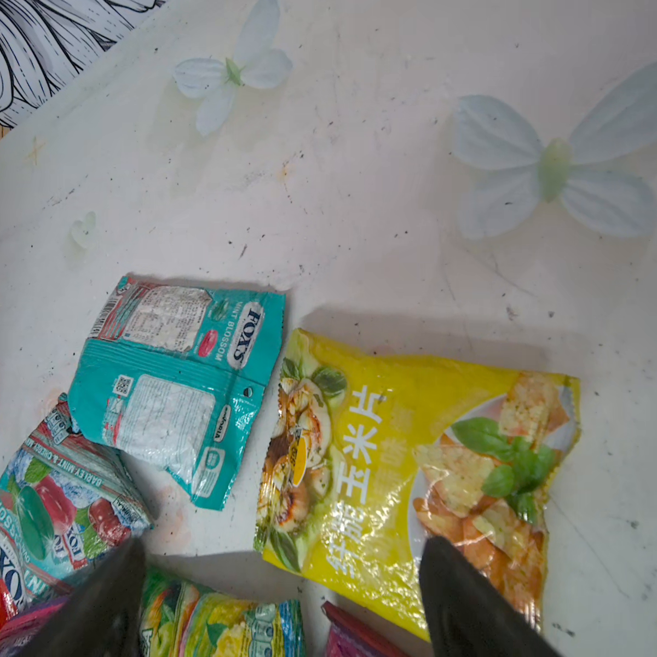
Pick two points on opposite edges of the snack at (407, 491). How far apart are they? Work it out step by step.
Actual size ≈ 13.8 cm
Endpoints: (264, 467), (541, 515)
Size in pixels = √((541 - 264)² + (515 - 467)²) = 281 px
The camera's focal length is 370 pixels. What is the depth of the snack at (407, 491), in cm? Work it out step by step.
Depth = focal length × actual size / size in pixels = 370 × 13.8 / 281 = 18.2 cm
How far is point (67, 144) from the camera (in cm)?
37.6
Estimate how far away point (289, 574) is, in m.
0.219
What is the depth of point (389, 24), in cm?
24.2
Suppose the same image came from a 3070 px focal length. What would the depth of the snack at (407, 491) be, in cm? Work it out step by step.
Depth = focal length × actual size / size in pixels = 3070 × 13.8 / 281 = 150.8 cm
